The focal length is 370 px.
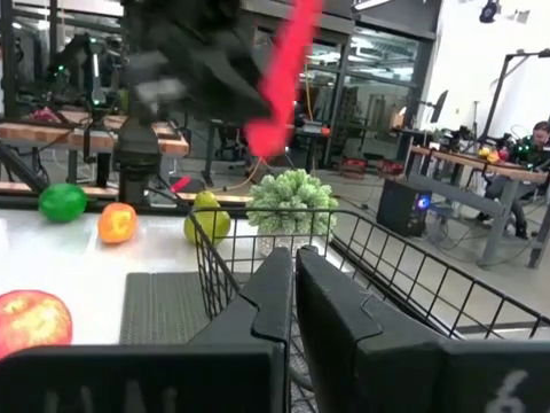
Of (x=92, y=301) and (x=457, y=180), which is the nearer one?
(x=92, y=301)

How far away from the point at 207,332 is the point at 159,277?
18.96 inches

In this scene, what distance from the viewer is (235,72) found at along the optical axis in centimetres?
29.7

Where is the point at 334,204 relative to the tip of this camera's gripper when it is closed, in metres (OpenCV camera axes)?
(0.091, -0.021, 0.516)

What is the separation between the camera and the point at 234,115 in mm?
298

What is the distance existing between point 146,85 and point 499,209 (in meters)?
3.566

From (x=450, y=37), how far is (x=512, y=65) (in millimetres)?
1009

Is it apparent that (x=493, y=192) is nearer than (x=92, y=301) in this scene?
No

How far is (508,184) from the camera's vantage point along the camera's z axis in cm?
318.9

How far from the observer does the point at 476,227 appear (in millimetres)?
4034

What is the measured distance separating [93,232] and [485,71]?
5.216m

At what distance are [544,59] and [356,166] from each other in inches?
93.37

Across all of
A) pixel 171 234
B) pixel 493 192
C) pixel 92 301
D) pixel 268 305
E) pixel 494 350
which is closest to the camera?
pixel 494 350

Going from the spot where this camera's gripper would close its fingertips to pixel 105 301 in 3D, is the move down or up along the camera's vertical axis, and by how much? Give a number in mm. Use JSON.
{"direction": "down", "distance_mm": 95}

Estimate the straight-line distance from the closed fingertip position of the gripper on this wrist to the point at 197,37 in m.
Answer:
0.255

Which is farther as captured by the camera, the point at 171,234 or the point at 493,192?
the point at 493,192

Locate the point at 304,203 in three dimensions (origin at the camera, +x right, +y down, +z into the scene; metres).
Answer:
(0.045, -0.005, 0.585)

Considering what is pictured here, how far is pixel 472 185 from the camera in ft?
12.470

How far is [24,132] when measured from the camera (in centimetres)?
164.3

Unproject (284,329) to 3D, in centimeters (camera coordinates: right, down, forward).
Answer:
(0.2, 2.1, 6.2)

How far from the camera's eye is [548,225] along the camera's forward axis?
3.440m

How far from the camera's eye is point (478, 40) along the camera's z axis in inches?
182.46

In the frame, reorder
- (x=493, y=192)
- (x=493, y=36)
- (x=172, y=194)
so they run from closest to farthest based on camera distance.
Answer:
1. (x=172, y=194)
2. (x=493, y=192)
3. (x=493, y=36)

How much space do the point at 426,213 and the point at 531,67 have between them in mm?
1997

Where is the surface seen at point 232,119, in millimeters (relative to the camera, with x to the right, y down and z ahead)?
(-35, -71, 301)

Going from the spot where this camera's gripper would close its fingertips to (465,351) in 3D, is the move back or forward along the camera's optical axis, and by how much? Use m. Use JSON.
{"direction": "back", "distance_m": 0.075}

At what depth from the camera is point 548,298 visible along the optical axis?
284.8cm
